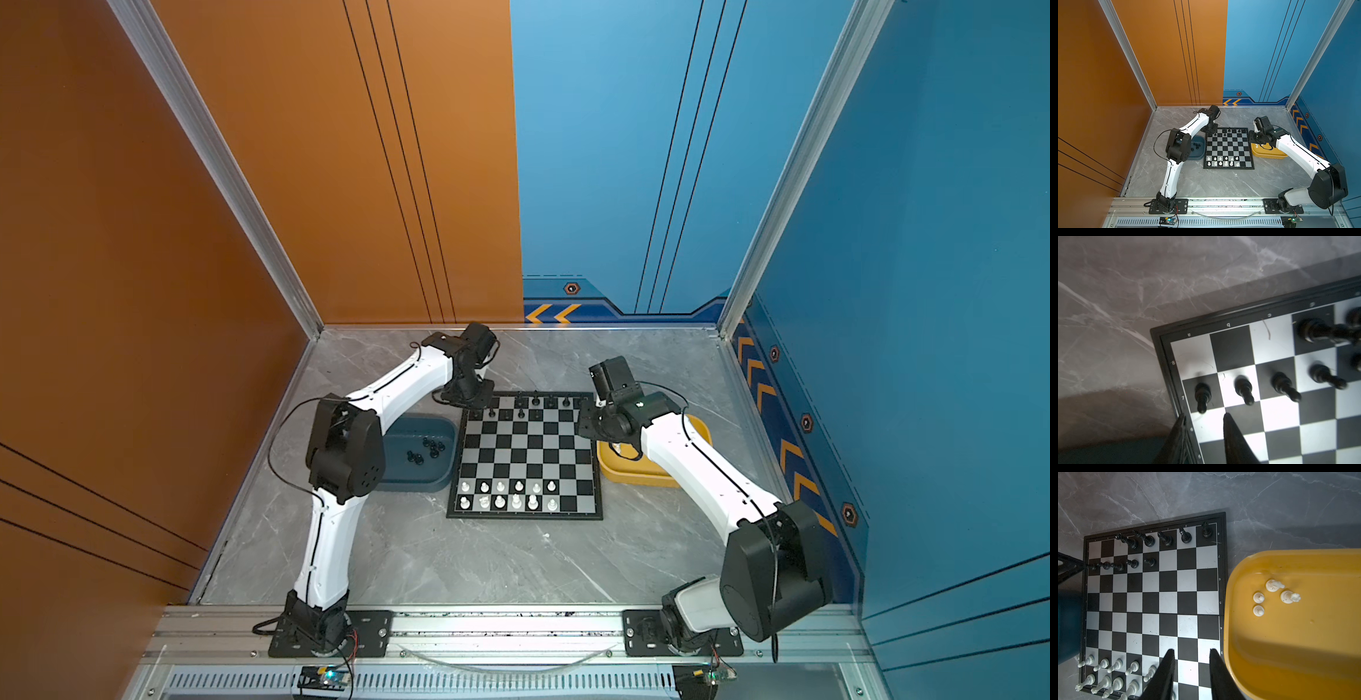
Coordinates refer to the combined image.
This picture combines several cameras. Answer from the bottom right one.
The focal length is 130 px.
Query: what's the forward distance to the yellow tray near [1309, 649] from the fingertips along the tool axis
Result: 6.0 centimetres
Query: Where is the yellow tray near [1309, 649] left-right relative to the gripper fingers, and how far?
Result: Right: 17.2 centimetres
